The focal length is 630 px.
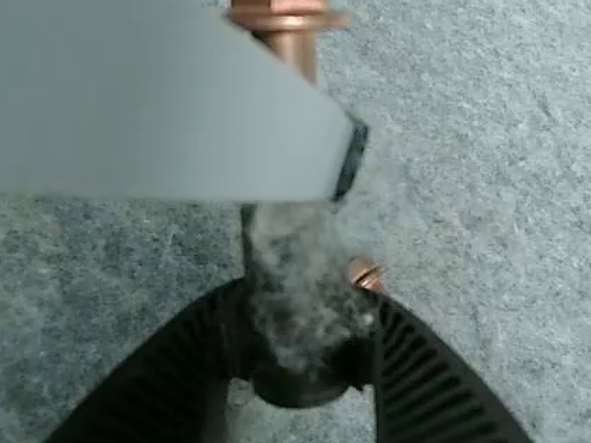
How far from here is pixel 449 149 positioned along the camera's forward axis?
0.863 ft

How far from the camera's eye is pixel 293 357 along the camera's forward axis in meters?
0.113

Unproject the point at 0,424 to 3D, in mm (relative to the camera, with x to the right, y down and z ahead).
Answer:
(-71, 49, 164)

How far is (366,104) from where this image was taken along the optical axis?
0.262 meters

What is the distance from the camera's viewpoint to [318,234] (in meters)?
0.112

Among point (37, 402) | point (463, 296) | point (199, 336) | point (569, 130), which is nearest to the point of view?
point (199, 336)

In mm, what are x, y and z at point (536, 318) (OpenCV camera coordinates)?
(88, 36, 230)

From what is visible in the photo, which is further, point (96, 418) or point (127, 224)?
point (127, 224)

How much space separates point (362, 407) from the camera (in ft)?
0.636

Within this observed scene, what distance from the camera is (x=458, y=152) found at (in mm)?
264

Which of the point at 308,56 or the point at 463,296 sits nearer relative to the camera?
the point at 308,56

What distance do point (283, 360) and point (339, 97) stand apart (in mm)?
165

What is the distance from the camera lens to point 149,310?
0.621ft

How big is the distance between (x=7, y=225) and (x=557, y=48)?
282 mm

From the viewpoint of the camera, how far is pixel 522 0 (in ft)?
1.137

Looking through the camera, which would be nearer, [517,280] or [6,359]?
[6,359]

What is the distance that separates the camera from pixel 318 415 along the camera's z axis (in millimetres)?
188

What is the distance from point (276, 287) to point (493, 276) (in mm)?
144

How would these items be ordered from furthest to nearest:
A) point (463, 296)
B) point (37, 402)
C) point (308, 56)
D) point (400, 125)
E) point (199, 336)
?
point (400, 125)
point (463, 296)
point (37, 402)
point (199, 336)
point (308, 56)

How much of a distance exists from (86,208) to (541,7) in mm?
279

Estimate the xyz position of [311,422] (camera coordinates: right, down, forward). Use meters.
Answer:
(0.005, 0.057, 0.187)
